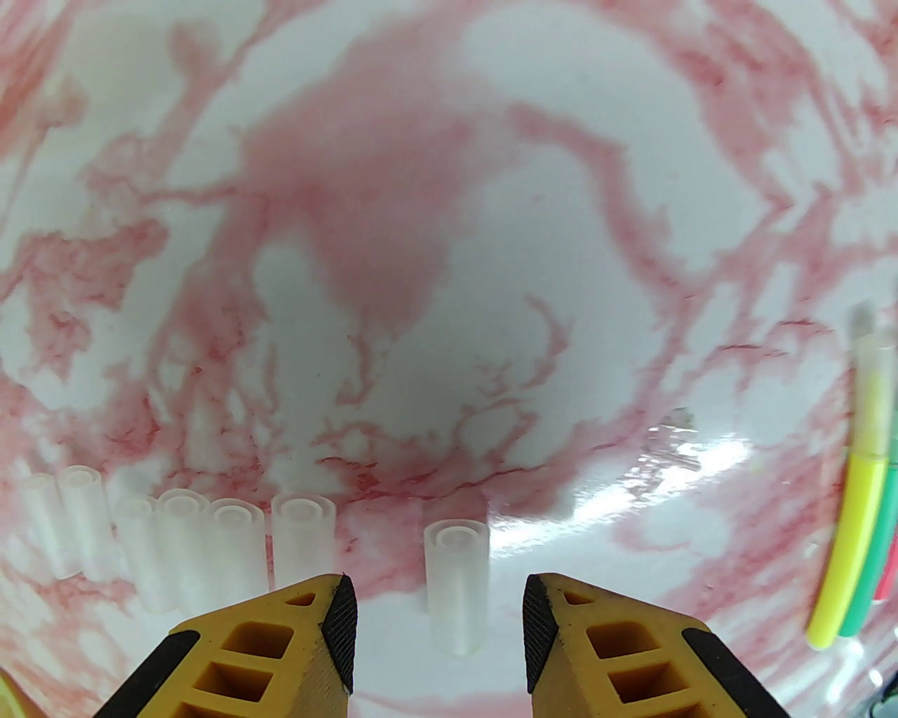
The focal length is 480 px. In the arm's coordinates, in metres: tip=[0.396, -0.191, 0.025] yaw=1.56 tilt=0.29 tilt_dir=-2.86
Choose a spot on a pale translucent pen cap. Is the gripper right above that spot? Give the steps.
Pale translucent pen cap: pixel (457, 544)
Where the gripper would land: (417, 535)
Error right in the picture ~ 0.009 m
Error up in the picture ~ -0.001 m
Picture right, in the arm's axes = (cos(yaw), sin(yaw)) = (cos(1.56), sin(1.56)) = (0.011, 1.000)
Picture up, in the arm's axes = (-sin(yaw), cos(yaw)) = (-1.000, 0.011)
Move = error right * picture right + error up * picture up = 0.009 * (0.011, 1.000) + (-0.001) * (-1.000, 0.011) = (0.001, 0.009) m
New position = tip + move = (0.396, -0.191) + (0.001, 0.009) = (0.397, -0.182) m
Length of the move = sqrt(0.001**2 + 0.009**2) = 0.009 m
Lined up (within 0.02 m)? 0.009 < 0.02, so yes
